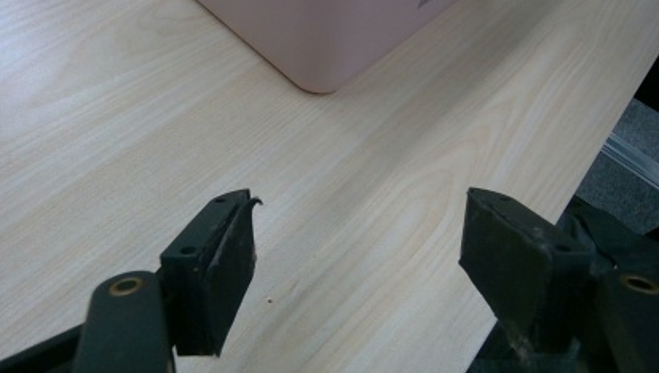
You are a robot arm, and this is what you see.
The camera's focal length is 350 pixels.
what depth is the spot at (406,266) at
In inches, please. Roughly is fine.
7 in

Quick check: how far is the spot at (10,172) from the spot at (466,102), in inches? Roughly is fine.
10 in

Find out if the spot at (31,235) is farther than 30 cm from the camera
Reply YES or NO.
NO

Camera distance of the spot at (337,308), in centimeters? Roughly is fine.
16 cm

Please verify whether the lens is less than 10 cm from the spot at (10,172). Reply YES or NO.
NO

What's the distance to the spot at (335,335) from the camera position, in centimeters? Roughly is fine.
15 cm

